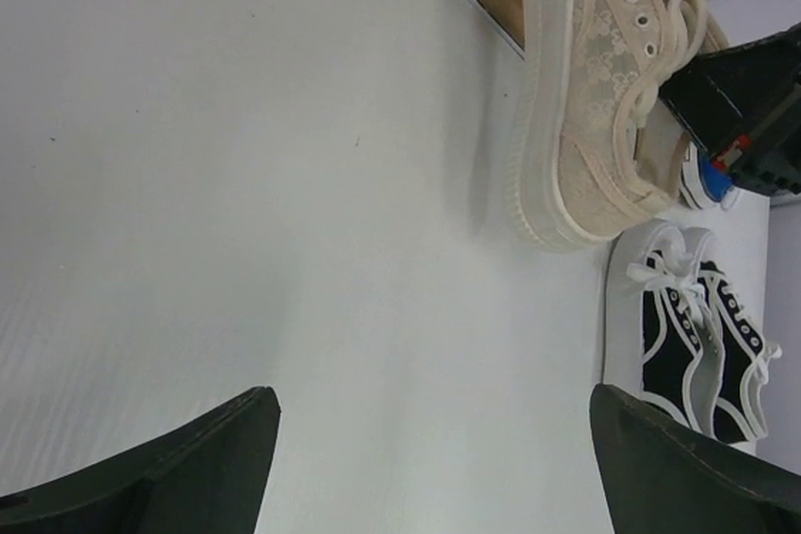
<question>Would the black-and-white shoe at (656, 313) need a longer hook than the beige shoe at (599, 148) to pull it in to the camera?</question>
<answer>yes</answer>
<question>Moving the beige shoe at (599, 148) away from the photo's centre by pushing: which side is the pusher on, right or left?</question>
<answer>left</answer>
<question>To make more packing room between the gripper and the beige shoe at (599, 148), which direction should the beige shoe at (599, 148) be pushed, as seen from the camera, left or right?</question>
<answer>right</answer>
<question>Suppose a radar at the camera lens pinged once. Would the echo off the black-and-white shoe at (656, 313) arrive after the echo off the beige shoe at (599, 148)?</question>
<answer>yes</answer>
